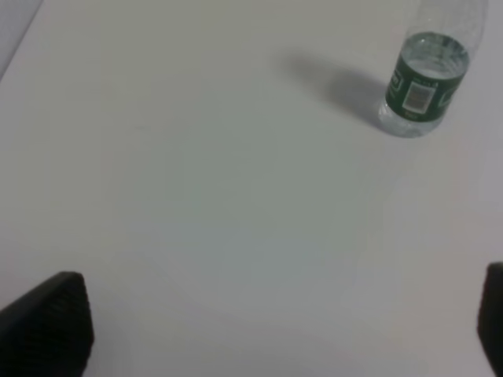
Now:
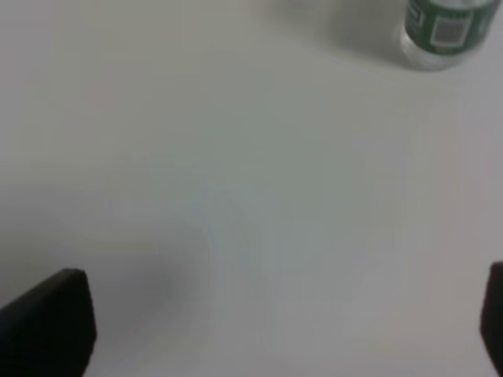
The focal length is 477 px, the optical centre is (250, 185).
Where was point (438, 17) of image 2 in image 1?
[412, 82]
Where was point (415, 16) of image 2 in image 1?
[396, 82]
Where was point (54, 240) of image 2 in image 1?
[67, 169]
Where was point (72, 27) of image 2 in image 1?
[133, 38]
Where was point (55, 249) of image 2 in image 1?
[65, 175]
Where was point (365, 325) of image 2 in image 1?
[311, 285]
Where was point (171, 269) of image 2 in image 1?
[162, 211]
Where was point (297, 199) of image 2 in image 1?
[279, 188]
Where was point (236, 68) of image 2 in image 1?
[254, 96]
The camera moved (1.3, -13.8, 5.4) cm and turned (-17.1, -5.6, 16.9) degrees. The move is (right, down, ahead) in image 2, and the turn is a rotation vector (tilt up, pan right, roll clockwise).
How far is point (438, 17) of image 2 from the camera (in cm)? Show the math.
Same point in image 1: (412, 82)
Lens distortion: small
Corrected for the turn = (412, 82) rotated by (17.1, 5.6, -16.9) degrees = (425, -150)
Parallax in y = -150 - 17 = -167 px
Pixels from centre = -150 - 185 = -335 px
Depth = (focal length × move down - pixels from centre × move ahead) / parallax = (477 × (-13.8) - (-335) × 5.4) / (-167) = (-6582.6 - (-1809)) / (-167) = -4773.6 / (-167) = 28.6 cm
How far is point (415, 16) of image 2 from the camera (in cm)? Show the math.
Same point in image 1: (396, 82)
Lens distortion: small
Corrected for the turn = (396, 82) rotated by (17.1, 5.6, -16.9) degrees = (406, -143)
Parallax in y = -143 - 16 = -159 px
Pixels from centre = -143 - 185 = -328 px
Depth = (focal length × move down - pixels from centre × move ahead) / parallax = (477 × (-13.8) - (-328) × 5.4) / (-159) = (-6582.6 - (-1771.2)) / (-159) = -4811.4 / (-159) = 30.3 cm
